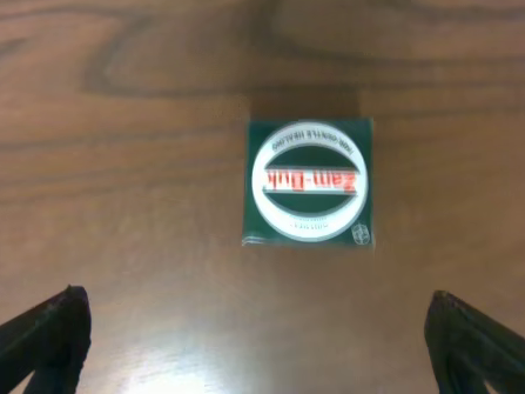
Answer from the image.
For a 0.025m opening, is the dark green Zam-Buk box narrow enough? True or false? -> False
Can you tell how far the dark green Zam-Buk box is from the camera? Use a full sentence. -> Relative to the camera, the dark green Zam-Buk box sits at a depth of 0.188m.
